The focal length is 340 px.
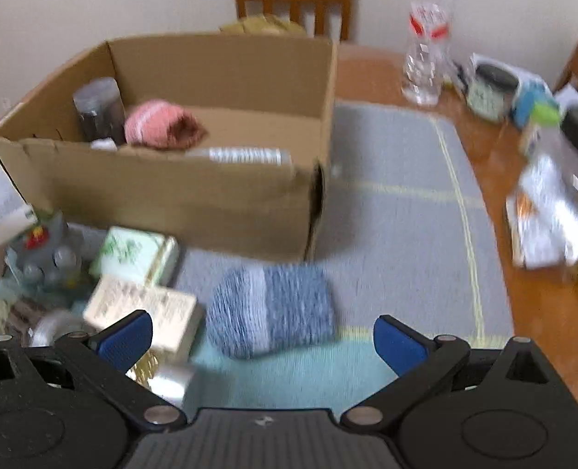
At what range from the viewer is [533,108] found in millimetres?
337

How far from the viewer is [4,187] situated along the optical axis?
1.003 ft

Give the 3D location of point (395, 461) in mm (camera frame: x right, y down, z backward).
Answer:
(18, 36, -44)

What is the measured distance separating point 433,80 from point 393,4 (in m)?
0.72

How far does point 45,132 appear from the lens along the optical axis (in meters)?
0.27

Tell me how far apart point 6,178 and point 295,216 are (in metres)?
0.37

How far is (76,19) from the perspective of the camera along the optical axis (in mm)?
954

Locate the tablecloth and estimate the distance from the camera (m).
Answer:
(396, 206), 0.301 m

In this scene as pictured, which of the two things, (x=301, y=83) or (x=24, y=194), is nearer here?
(x=24, y=194)

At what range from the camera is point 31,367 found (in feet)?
0.19

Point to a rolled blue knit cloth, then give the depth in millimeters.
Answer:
(272, 310), 196 millimeters

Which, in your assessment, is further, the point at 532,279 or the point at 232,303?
the point at 532,279

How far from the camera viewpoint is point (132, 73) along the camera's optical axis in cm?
36.3

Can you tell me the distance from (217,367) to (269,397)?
0.04m

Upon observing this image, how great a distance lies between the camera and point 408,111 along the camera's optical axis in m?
0.41

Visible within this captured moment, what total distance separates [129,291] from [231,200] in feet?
0.31

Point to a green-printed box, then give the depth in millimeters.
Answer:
(135,254), 236 millimeters

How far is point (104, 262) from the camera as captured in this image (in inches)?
9.14

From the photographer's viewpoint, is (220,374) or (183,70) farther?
(183,70)

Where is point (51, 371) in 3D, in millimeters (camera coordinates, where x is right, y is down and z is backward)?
(-63, 37, -71)
